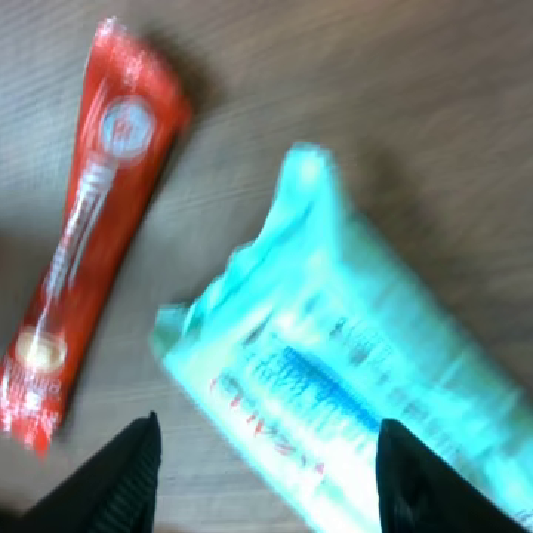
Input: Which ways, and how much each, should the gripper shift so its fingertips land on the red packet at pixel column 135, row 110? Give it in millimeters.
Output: 37 left, 55 up and 65 forward
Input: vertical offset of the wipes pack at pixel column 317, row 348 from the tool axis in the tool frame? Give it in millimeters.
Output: 7 up
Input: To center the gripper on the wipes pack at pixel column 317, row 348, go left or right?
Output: right
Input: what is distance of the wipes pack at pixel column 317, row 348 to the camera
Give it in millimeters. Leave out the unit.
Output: 113
